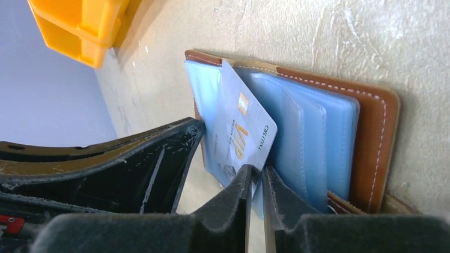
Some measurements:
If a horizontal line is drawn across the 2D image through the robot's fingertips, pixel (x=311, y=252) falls below it.
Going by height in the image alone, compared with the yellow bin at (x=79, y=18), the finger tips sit lower.
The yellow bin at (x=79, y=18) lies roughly 0.266 m from the fingertips.
